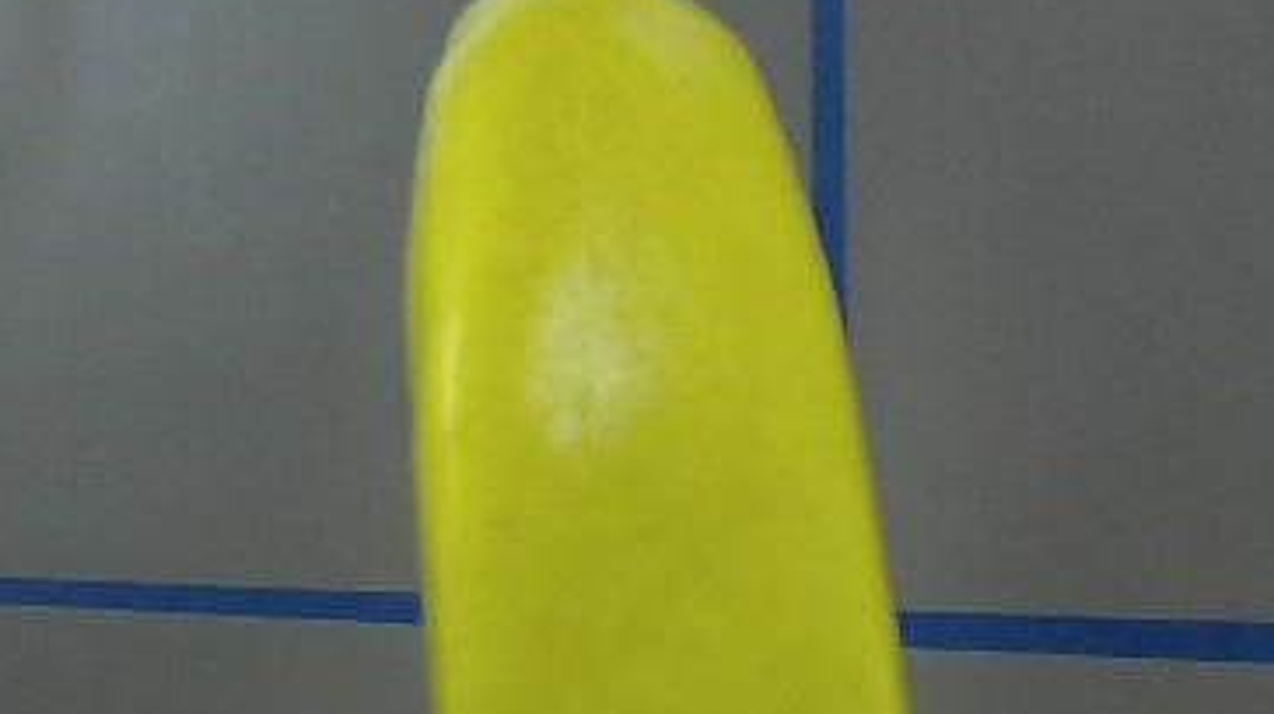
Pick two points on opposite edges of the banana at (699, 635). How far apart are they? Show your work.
Real size ≈ 3.5 cm
Edges: (428, 660), (892, 618)
Apparent size = √((892 - 428)² + (660 - 618)²) = 466 px
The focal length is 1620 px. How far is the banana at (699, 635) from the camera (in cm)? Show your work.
Distance from the camera = focal length · real size / apparent size = 1620 · 3.5 / 466 = 12.2 cm
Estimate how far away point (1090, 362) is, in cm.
41.9
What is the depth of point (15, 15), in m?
0.627
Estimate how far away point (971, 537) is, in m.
0.430
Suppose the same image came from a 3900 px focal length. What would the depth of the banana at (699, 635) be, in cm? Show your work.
Distance from the camera = focal length · real size / apparent size = 3900 · 3.5 / 466 = 29.3 cm
